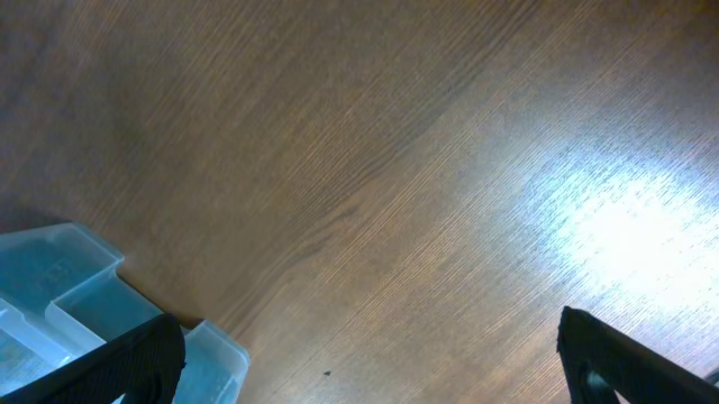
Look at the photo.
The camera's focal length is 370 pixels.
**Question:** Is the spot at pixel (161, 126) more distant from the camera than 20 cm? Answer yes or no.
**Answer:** yes

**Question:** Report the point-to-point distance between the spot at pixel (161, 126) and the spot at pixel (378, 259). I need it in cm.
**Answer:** 24.2 cm

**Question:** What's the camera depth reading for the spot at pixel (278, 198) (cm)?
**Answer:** 35.0 cm

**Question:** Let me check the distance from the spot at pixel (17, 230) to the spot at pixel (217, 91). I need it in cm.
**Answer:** 25.7 cm

